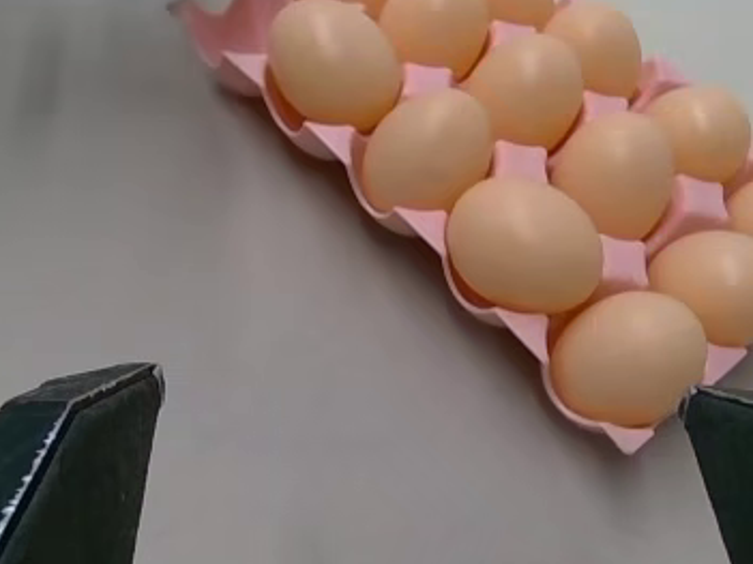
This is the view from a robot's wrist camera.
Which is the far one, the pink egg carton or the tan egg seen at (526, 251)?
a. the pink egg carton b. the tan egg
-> a. the pink egg carton
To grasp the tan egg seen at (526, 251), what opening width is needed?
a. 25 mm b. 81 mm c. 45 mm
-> c. 45 mm
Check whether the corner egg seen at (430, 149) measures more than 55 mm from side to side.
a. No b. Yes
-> a. No
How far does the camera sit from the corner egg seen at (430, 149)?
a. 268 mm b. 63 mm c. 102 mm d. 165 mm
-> a. 268 mm
